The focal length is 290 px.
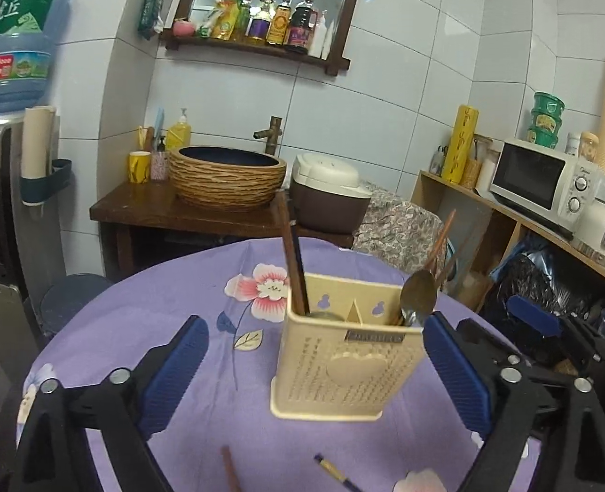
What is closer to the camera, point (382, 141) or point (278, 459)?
point (278, 459)

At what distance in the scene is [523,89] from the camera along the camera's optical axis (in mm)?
835

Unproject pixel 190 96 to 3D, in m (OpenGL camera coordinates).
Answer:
(-0.454, 0.587, -0.977)

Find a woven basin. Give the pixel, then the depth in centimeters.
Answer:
(226, 179), 73.9 centimeters

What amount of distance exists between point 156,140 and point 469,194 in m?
1.247

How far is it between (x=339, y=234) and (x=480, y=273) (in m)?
0.781

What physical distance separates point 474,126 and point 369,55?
0.555 m

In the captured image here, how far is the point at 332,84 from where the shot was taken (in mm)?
1068

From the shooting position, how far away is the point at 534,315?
177mm

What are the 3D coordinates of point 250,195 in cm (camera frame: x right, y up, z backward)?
(-14.7, 14.0, -80.0)

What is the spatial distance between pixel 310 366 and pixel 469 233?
1.233 m

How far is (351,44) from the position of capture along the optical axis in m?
0.994

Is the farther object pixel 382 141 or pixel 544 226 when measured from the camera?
pixel 382 141

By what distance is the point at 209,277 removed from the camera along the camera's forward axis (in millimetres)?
491

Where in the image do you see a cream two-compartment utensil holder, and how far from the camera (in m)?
(348, 363), 0.240 m

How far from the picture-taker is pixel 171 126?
1.005 metres

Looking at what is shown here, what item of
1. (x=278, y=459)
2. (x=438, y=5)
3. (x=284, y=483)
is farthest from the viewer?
(x=438, y=5)

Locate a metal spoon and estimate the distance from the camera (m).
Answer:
(419, 297), 0.256 m

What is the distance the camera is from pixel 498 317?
74.7cm

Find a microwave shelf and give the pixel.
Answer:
[519,221]

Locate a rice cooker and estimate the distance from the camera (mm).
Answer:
[329,198], 758 mm

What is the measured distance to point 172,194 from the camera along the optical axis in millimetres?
867
